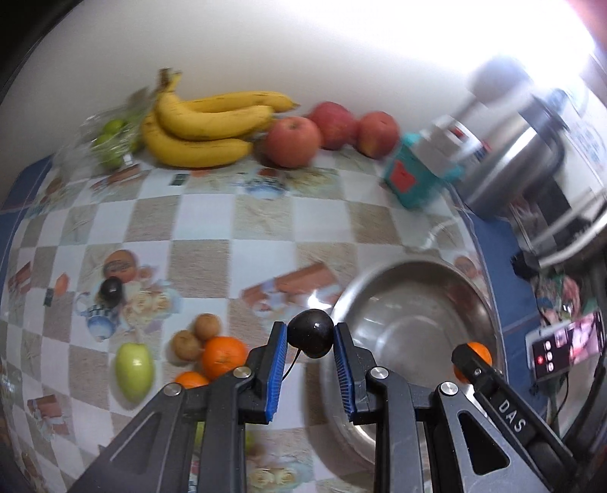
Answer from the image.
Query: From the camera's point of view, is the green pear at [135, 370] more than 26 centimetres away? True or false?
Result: false
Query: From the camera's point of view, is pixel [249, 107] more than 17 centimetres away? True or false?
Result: true
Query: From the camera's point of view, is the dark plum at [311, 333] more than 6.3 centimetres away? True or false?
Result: true
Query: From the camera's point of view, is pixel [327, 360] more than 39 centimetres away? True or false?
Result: false
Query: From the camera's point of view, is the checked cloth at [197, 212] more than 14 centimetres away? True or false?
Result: true
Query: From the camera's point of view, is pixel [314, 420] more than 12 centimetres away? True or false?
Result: true
